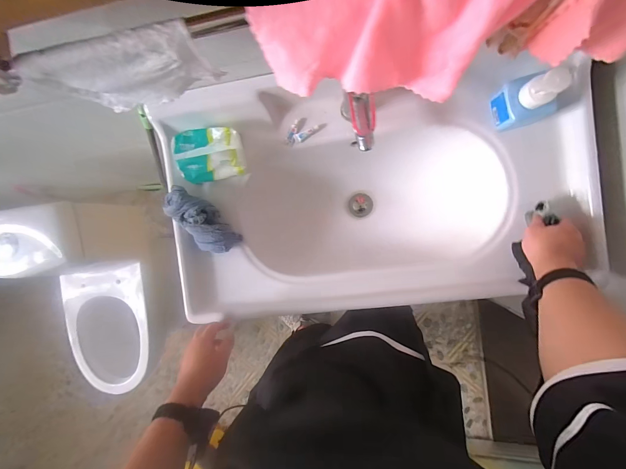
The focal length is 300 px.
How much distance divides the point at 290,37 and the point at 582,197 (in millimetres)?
590

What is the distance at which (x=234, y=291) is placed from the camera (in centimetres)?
67.0

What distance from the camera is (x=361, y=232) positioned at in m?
0.759

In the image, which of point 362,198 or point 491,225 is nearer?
point 491,225

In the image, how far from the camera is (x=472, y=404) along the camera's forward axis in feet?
4.406

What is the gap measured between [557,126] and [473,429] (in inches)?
51.83

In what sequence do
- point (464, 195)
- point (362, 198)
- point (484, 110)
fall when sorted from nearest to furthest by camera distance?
point (484, 110) → point (464, 195) → point (362, 198)

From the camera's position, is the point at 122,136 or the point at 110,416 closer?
the point at 122,136

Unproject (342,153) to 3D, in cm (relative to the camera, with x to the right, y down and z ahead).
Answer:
(6.9, -19.3, 70.8)

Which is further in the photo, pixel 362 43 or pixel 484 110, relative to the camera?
pixel 484 110

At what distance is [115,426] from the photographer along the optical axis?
4.779ft

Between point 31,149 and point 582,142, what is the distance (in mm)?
1598

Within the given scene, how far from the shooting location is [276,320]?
1393 mm

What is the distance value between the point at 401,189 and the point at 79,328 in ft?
3.827

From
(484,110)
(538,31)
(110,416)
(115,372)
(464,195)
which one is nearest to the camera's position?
(538,31)

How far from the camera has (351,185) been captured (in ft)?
2.412

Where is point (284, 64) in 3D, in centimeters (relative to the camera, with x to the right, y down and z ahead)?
(-3.0, -17.8, 31.0)

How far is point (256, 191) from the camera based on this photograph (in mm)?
652

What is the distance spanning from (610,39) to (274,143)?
0.514 m

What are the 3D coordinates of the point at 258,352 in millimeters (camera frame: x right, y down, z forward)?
(-257, 560, 1396)

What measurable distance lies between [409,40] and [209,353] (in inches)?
21.22

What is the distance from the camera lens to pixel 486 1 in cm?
26.5

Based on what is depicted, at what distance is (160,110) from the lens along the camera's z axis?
0.553 meters
